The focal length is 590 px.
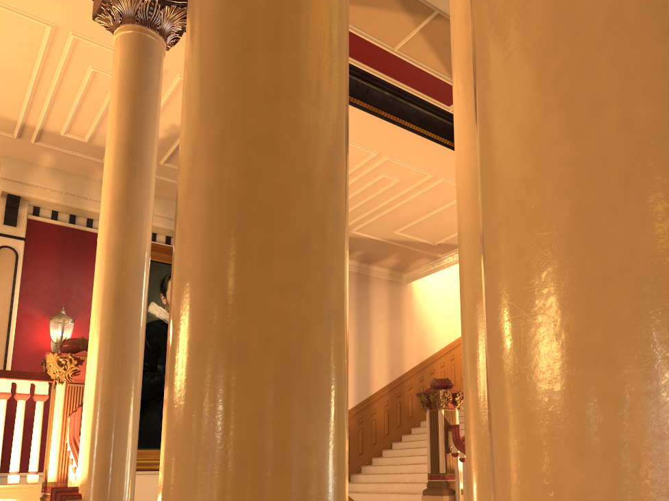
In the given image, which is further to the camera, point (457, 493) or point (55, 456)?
point (457, 493)

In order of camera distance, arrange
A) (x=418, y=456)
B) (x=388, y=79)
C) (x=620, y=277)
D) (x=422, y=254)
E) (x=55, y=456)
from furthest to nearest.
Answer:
(x=422, y=254) → (x=418, y=456) → (x=388, y=79) → (x=55, y=456) → (x=620, y=277)

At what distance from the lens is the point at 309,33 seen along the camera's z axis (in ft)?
4.18

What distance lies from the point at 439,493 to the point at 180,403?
6.46 metres

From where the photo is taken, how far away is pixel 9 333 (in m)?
8.03

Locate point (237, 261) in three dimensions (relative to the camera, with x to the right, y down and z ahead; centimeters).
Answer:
(-17, 2, 108)

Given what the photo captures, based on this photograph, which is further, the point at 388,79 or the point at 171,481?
the point at 388,79

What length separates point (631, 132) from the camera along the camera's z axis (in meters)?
0.41

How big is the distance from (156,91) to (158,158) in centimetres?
381

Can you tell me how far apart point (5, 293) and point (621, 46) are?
29.5 feet

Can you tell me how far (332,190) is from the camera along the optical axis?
3.95 feet

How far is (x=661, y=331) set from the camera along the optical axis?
14.0 inches

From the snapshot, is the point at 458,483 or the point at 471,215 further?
the point at 458,483

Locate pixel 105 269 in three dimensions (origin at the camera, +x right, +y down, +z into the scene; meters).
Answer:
(-1.54, 0.14, 4.19)

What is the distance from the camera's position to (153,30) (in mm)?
4917

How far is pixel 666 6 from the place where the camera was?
0.43 metres

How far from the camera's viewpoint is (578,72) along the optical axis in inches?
18.0

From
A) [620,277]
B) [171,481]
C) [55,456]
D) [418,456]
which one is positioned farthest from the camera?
[418,456]

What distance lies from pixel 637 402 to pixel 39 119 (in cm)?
833

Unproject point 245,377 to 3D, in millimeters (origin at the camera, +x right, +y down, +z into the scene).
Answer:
(-148, 214, 997)

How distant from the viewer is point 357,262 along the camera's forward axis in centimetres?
1207

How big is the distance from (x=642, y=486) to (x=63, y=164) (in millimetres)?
9275

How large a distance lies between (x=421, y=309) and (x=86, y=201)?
22.6 feet
